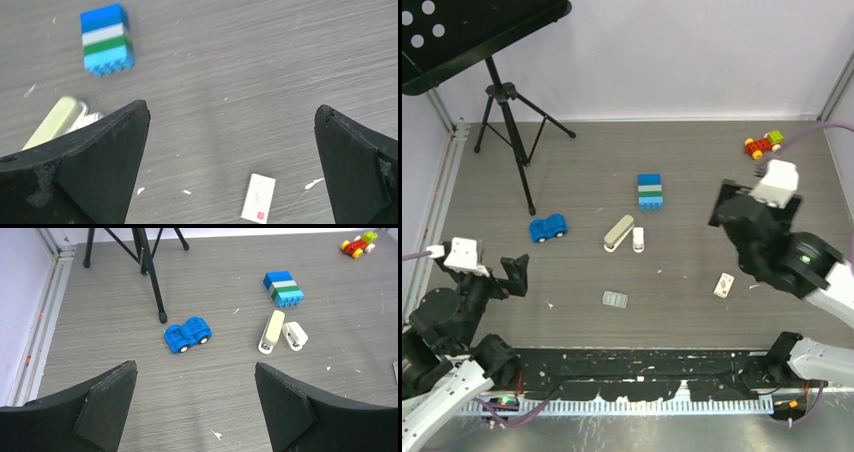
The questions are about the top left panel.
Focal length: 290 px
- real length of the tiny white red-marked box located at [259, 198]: 5.5 centimeters
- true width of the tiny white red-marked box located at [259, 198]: 3.3 centimeters
